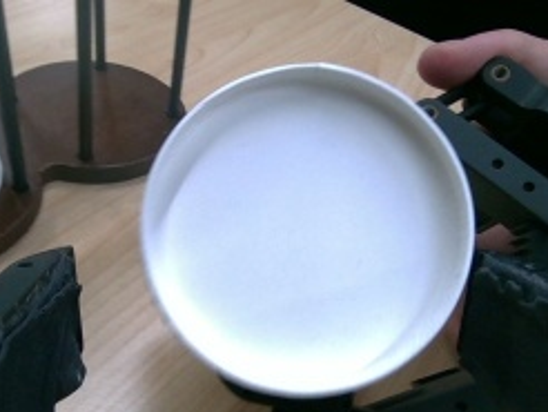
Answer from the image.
[request] How wide is the cup at x=310, y=228 where the fingers would close on it?
A. 3.9 cm
B. 5.9 cm
[reply] B
[request] Estimate the distance from the camera to the cup at x=310, y=228.
A. 4.3 cm
B. 9.2 cm
[reply] B
